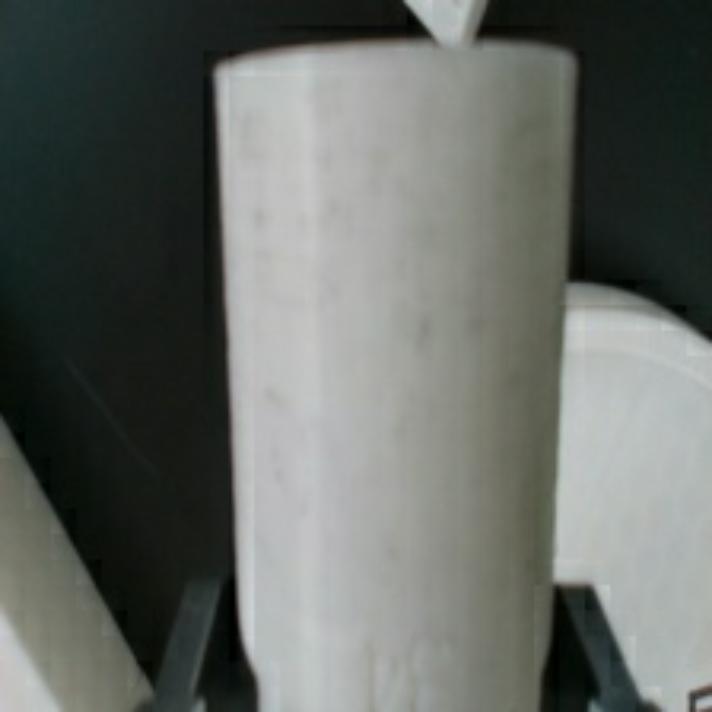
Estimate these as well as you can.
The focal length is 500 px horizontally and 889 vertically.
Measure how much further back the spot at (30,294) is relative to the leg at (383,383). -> The spot at (30,294) sits 101 millimetres further back.
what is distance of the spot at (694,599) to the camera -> It's roughly 164 millimetres from the lens.
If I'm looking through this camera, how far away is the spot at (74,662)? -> Somewhere near 154 millimetres.
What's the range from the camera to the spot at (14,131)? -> The depth is 150 millimetres.
